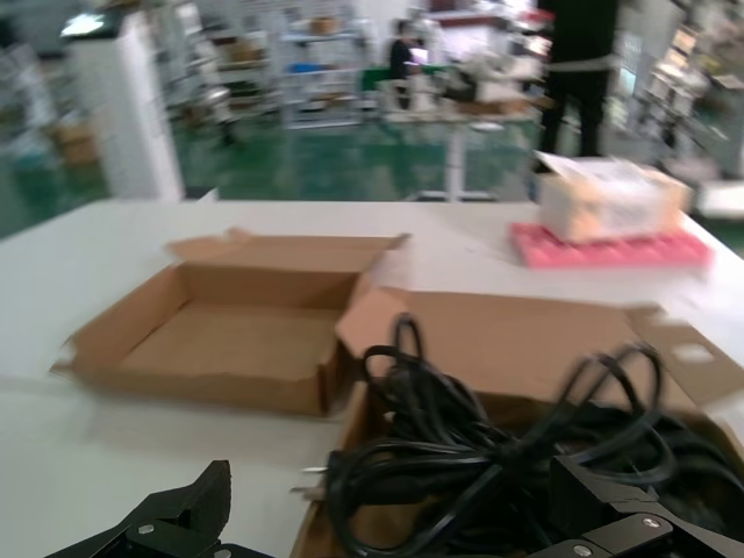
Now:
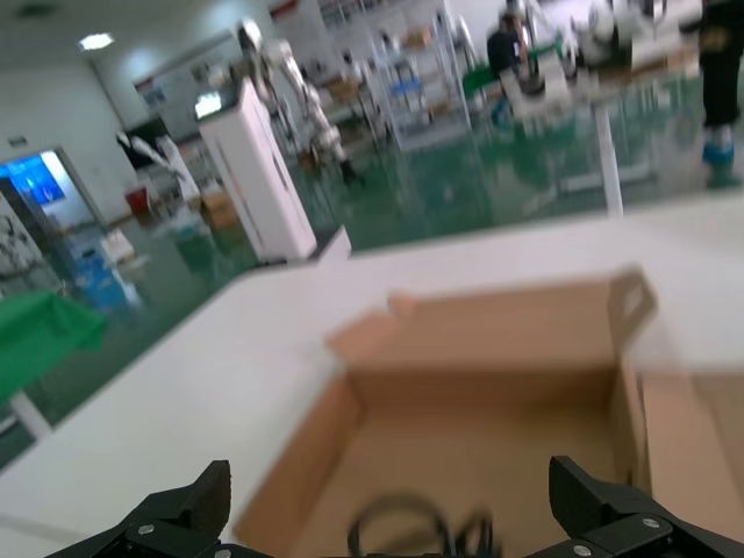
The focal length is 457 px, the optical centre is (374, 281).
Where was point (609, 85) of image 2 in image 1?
[460, 110]
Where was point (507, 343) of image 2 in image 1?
[304, 263]
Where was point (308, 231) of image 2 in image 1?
[178, 183]
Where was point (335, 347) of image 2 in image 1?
[174, 249]
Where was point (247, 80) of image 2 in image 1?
[133, 11]
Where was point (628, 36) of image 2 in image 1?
[481, 77]
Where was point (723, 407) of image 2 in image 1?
[417, 307]
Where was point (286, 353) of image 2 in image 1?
[131, 261]
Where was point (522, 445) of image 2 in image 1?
[296, 324]
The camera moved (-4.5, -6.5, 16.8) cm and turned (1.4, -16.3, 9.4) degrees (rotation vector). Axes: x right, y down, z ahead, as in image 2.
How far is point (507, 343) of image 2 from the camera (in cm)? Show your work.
Match in image 1: (304, 263)
Lens distortion: small
Without the rotation = (304, 263) rotated by (-1.4, 16.3, -9.4) degrees = (433, 275)
Shift in x = 433 − 507 = -74 px
Pixels from centre = 433 − 374 = 59 px
Depth = (focal length × move right − pixels from centre × move ahead) ÷ shift = (457 × (-4.5) − 59 × 16.8) ÷ (-74) = (-2056.5 − 991.2) ÷ (-74) = -3047.7 ÷ (-74) = 41.2 cm
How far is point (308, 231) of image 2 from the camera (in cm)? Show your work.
Match in image 1: (178, 183)
Lens distortion: small
Without the rotation = (178, 183) rotated by (-1.4, 16.3, -9.4) degrees = (308, 222)
Shift in y = 222 − 231 = -9 px, too small to triangulate
Depth ≈ 250.6 cm
